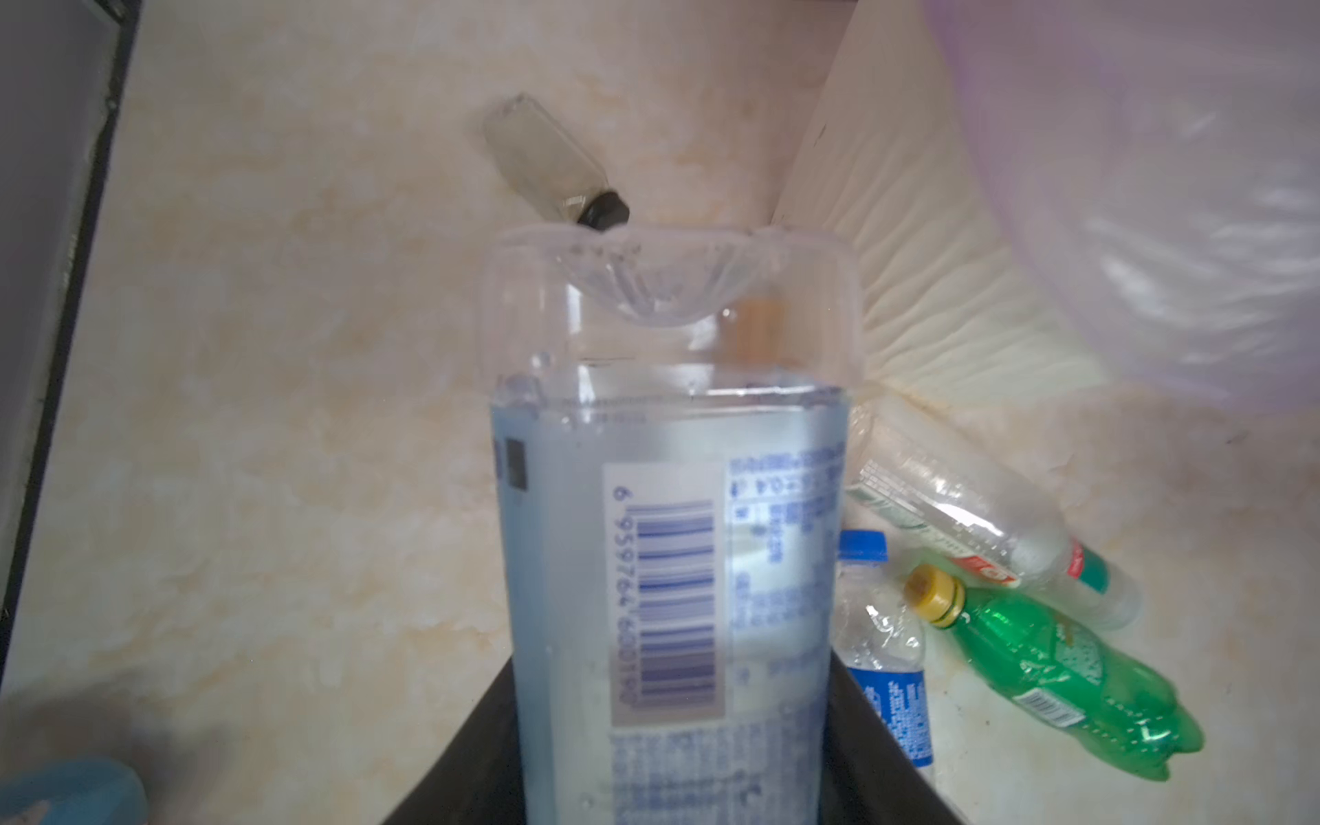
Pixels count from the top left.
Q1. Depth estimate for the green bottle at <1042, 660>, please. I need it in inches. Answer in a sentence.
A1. The green bottle at <1042, 660> sits 10 inches from the camera.

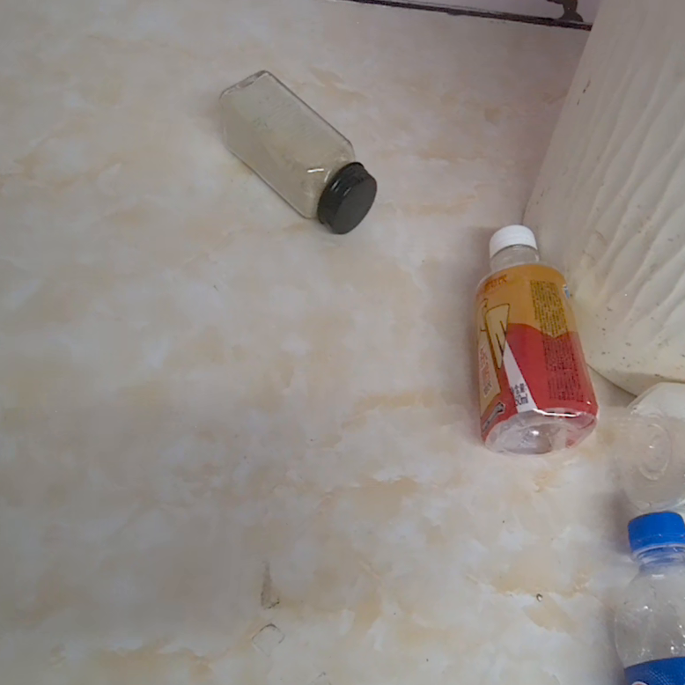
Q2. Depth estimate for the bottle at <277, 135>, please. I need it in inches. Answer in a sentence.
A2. The bottle at <277, 135> sits 14 inches from the camera.

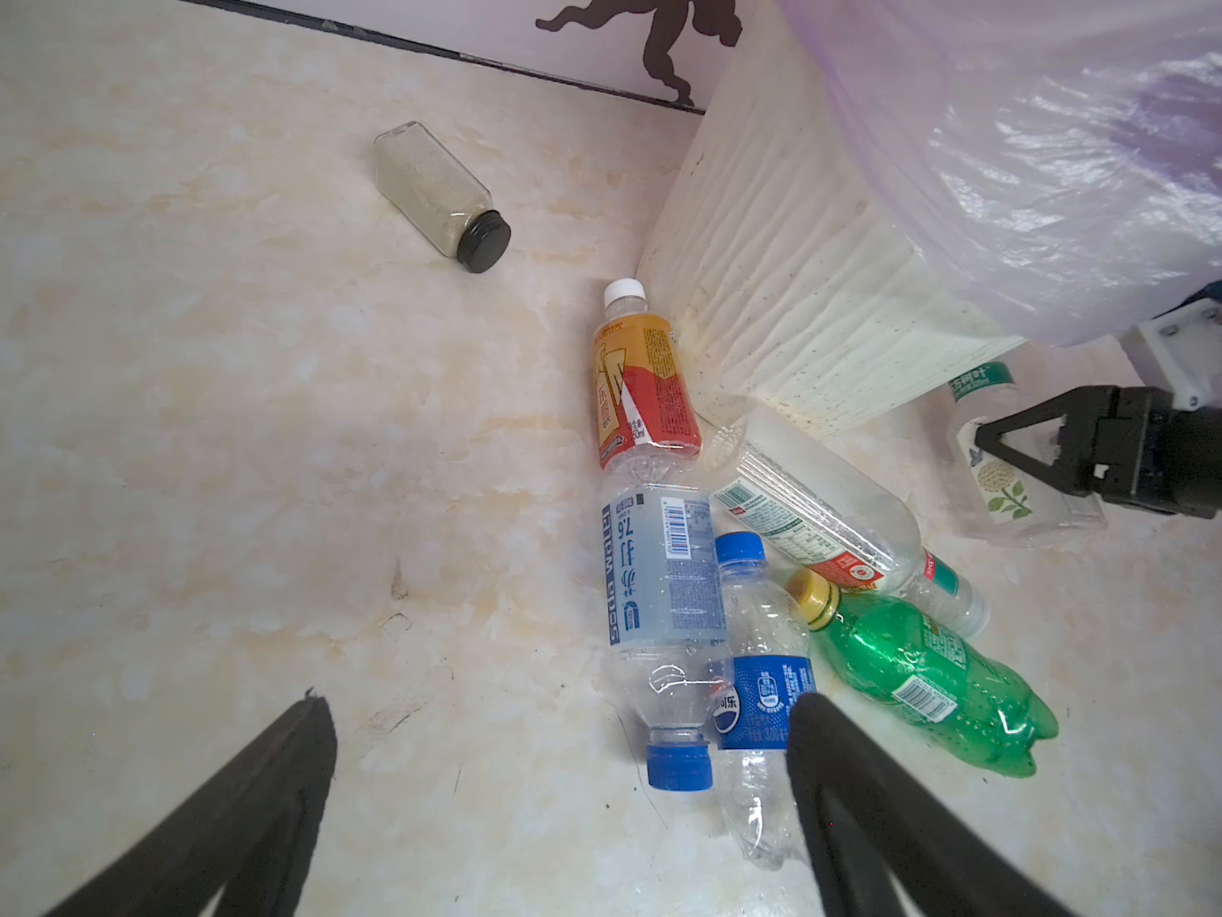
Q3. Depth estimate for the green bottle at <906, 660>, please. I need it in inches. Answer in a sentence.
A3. The green bottle at <906, 660> sits 11 inches from the camera.

